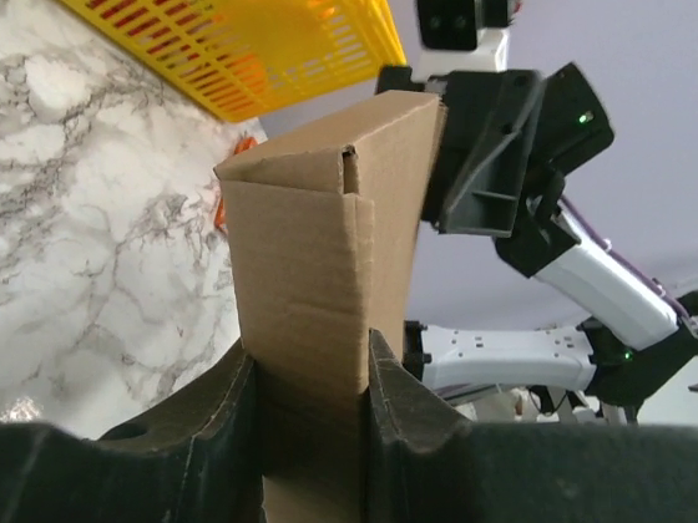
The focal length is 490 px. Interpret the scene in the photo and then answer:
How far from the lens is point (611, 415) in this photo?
64.7 cm

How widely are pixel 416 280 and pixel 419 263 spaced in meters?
0.036

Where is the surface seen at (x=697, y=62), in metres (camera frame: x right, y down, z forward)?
(0.468, -0.267, 0.670)

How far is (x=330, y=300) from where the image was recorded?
9.3cm

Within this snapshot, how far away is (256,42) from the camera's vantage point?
1.644ft

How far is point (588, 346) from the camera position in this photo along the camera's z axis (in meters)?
0.555

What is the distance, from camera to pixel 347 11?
471mm

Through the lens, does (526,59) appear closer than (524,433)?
No

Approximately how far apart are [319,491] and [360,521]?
11 mm

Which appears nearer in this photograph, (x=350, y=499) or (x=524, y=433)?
(x=524, y=433)

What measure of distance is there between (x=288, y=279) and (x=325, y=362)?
1.9 cm

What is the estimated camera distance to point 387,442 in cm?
6.2

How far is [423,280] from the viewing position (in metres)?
0.885

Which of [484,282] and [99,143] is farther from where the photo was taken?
[484,282]

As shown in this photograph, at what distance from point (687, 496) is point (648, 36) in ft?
2.621

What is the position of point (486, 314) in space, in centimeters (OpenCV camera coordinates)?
(25.6, 9.9, 91.2)

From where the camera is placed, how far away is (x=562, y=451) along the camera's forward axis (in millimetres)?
32

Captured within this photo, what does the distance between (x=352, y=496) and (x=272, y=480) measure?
2.1 cm

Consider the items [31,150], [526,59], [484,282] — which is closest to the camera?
[31,150]

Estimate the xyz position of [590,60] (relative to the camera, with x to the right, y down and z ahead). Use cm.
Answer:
(33.0, -27.6, 67.9)

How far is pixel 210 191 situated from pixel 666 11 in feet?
2.051

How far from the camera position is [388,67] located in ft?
1.100

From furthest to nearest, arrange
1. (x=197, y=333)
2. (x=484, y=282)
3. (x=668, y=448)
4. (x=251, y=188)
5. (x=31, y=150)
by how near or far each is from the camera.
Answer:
(x=484, y=282)
(x=197, y=333)
(x=31, y=150)
(x=251, y=188)
(x=668, y=448)
